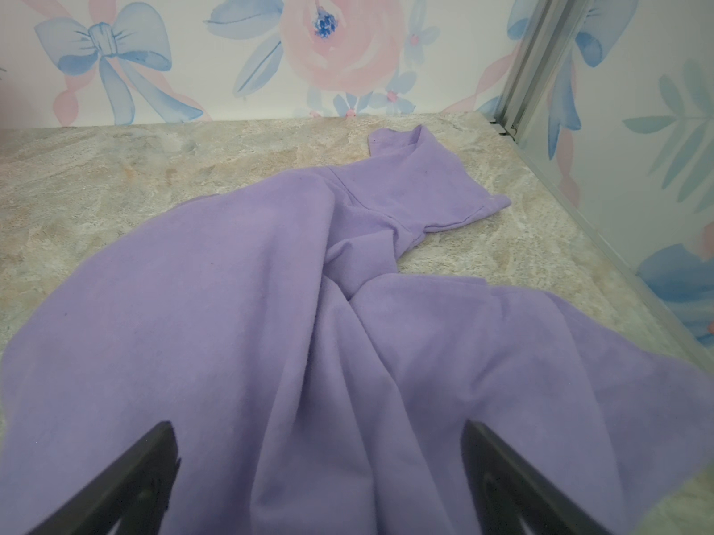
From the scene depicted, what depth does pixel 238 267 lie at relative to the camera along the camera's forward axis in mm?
171

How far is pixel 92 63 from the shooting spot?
318 mm

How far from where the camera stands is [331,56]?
0.364 meters

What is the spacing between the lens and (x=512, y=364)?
0.168 metres

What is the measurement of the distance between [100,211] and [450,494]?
1.056ft

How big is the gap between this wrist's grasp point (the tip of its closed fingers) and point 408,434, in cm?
5.2

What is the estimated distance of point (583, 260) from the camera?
25.2cm

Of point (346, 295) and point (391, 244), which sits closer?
point (346, 295)

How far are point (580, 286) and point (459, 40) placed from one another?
0.308 meters

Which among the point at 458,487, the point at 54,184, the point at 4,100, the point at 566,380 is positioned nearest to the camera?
the point at 458,487

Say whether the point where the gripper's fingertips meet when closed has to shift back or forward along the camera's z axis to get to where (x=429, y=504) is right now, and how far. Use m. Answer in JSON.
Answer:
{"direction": "forward", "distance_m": 0.021}

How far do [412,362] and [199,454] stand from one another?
0.104 m

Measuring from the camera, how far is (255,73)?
0.360 m

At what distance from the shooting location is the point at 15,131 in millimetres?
313

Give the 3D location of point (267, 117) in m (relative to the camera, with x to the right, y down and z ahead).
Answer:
(-0.125, -0.193, 0.398)

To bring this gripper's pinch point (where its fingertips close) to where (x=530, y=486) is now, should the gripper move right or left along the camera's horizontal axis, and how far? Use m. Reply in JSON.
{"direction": "right", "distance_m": 0.049}

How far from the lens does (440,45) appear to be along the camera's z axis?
37.9cm

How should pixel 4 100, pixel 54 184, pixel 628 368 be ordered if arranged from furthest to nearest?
pixel 4 100
pixel 54 184
pixel 628 368

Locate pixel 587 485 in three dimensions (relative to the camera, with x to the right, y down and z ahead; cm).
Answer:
(9.5, 8.5, 13.9)

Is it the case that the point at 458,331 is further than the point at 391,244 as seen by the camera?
No

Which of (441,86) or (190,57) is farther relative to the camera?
(441,86)

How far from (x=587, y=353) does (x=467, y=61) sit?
35.7 centimetres

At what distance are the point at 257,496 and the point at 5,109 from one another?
0.538 m

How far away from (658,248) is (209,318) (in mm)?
370

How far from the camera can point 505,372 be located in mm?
165

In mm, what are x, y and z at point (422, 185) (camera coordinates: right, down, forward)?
(55, -68, 273)

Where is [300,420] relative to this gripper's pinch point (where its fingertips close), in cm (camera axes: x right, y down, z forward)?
(-1.3, 1.3, 3.7)
